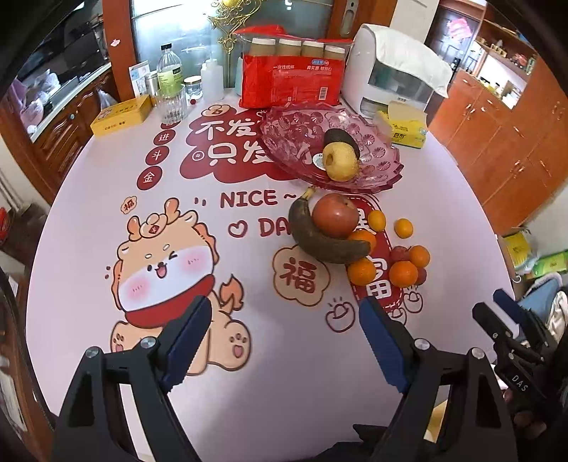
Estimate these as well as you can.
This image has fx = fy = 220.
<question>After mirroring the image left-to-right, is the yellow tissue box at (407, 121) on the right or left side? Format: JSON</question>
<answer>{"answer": "left"}</answer>
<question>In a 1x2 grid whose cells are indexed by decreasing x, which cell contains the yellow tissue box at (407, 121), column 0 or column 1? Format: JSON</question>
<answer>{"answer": "column 0"}</answer>
